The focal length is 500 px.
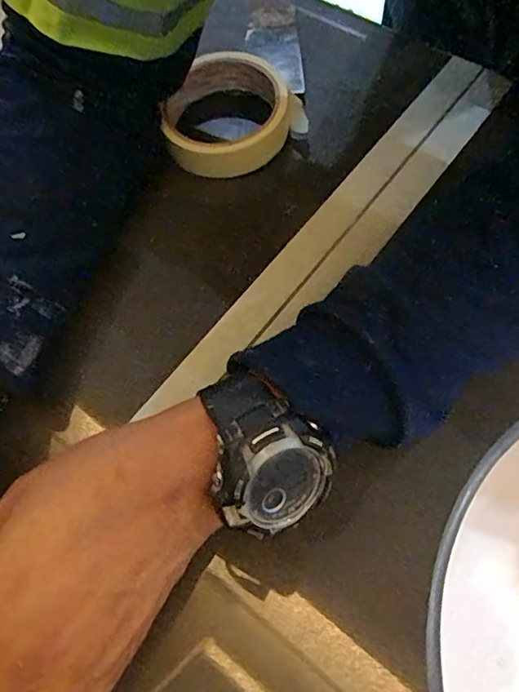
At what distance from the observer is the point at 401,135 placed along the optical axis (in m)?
0.36

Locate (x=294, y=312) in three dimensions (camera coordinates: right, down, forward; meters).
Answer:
(0.021, -0.020, 0.308)

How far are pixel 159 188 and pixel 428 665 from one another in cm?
31.3

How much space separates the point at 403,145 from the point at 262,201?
0.355ft

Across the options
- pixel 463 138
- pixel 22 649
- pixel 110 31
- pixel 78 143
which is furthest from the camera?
pixel 463 138

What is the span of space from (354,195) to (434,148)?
7.1cm

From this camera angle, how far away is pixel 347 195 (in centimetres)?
33.9

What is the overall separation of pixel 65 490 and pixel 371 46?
1.324ft

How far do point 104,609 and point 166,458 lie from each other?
6.1 centimetres

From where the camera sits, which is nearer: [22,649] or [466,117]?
[22,649]

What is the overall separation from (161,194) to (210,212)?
1.43 inches

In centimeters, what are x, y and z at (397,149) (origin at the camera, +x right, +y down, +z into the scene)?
(9.8, -14.0, 35.4)

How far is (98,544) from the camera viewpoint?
18.6 cm

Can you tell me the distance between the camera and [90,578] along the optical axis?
0.609ft

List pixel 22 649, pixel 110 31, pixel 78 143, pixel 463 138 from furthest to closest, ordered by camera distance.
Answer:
pixel 463 138, pixel 78 143, pixel 110 31, pixel 22 649

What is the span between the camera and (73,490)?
0.624 ft

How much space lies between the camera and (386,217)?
1.088ft

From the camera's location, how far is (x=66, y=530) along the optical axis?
0.597 feet

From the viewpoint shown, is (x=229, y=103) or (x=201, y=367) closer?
(x=201, y=367)

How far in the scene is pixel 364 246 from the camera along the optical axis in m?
0.32

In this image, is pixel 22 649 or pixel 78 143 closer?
pixel 22 649

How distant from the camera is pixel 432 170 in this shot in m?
0.35

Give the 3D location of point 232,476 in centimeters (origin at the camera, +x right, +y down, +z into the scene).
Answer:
(-1.0, 4.9, 18.6)
